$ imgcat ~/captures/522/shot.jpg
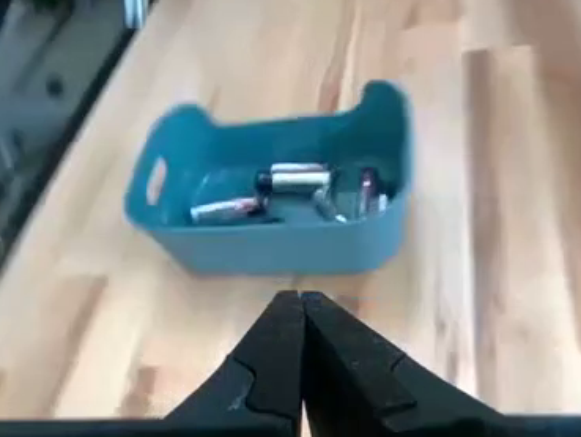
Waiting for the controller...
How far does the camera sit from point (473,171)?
32.0 centimetres
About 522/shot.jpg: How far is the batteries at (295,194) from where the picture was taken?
33.8 centimetres
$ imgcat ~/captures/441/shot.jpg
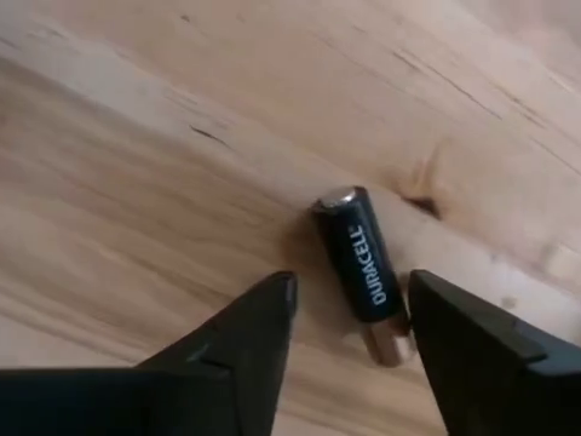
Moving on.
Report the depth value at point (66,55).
8.1 centimetres
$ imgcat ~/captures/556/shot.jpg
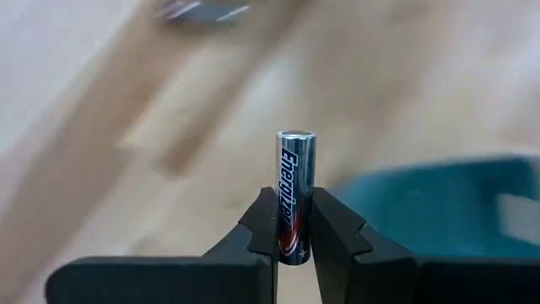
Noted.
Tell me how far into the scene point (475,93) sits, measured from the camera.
25.3 centimetres
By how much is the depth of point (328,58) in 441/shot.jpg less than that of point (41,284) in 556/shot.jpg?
8.5 centimetres
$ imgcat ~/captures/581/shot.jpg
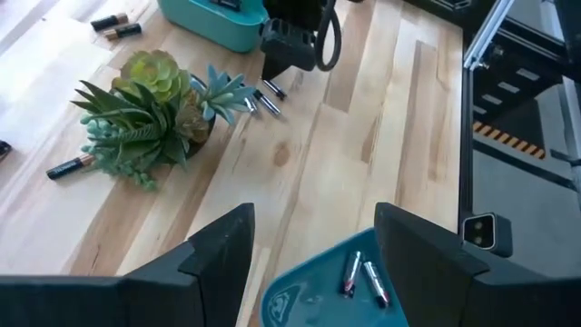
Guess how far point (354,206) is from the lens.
36.5 centimetres
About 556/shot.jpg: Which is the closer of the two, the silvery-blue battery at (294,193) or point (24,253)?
the silvery-blue battery at (294,193)
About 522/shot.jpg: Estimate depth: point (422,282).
28.1 centimetres
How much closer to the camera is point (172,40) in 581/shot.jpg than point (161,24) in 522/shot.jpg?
14.7 centimetres
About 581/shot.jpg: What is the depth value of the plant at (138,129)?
23.7 centimetres
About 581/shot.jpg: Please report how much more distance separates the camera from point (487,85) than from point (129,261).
37.4 centimetres
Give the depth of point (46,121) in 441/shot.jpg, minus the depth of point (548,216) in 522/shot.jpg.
-20.4 centimetres
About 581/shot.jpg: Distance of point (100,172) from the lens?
30.6 centimetres
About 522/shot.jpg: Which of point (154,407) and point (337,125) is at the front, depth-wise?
point (154,407)
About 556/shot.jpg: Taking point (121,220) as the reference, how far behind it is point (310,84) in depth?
3.0 centimetres
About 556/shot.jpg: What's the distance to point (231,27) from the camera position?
19.3 centimetres
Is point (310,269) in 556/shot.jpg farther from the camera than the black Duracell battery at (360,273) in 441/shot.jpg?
yes
